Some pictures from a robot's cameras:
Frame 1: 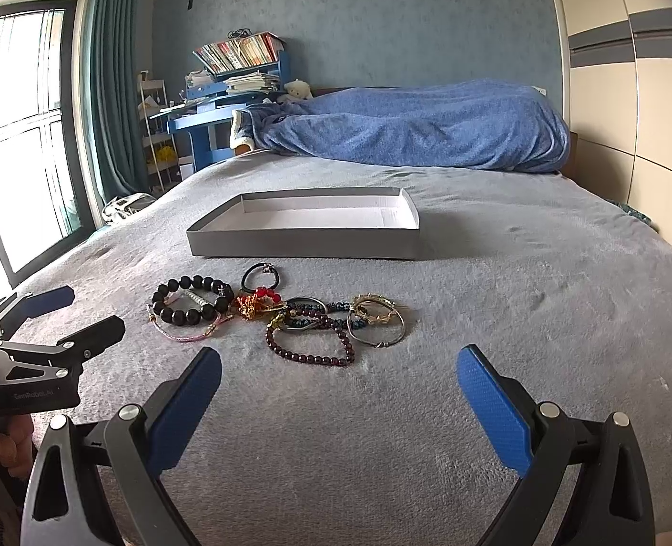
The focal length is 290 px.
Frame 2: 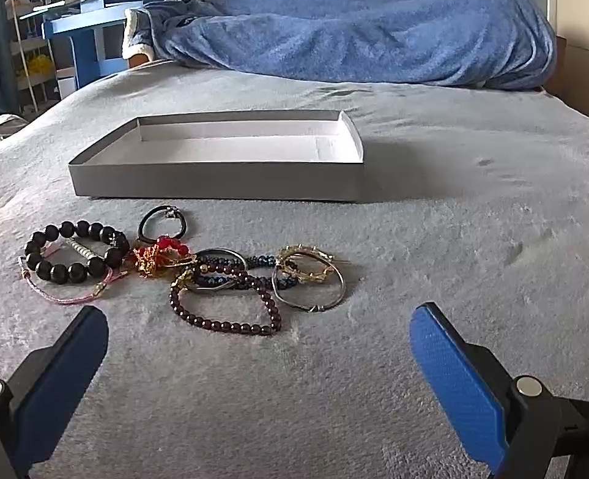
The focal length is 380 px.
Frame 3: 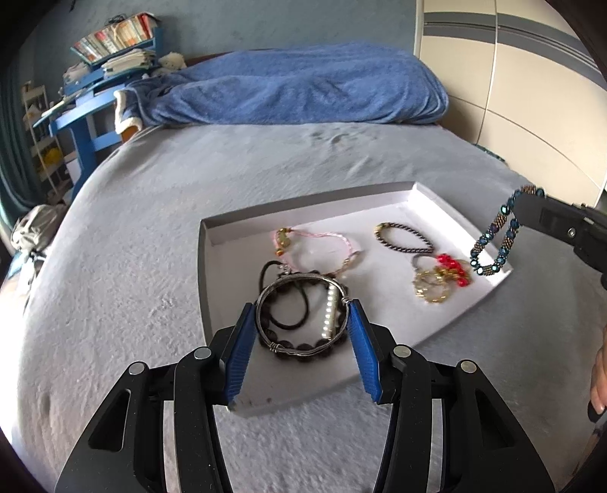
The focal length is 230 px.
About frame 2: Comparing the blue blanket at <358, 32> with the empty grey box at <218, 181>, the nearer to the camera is the empty grey box.
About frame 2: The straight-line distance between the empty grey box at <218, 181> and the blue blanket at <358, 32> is 894 millimeters.
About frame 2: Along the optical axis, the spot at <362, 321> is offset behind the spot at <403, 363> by 28 millimeters.
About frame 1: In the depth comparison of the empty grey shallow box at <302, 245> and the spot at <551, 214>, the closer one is the empty grey shallow box at <302, 245>.
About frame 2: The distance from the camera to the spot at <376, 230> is 300 millimeters.
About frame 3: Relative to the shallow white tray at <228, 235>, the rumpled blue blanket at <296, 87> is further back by 458 millimeters.
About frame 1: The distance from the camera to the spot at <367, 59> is 1509 millimeters.
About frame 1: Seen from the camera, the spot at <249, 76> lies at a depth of 1197 millimeters.
